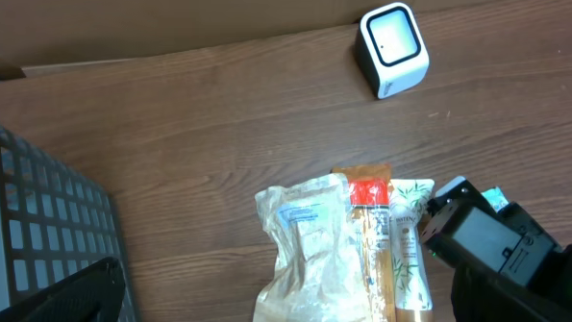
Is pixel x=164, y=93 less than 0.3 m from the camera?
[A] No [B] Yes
[A] No
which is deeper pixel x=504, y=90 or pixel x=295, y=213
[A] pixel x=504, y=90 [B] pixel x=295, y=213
[A] pixel x=504, y=90
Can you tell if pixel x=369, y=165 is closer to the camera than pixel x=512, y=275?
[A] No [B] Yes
[A] No
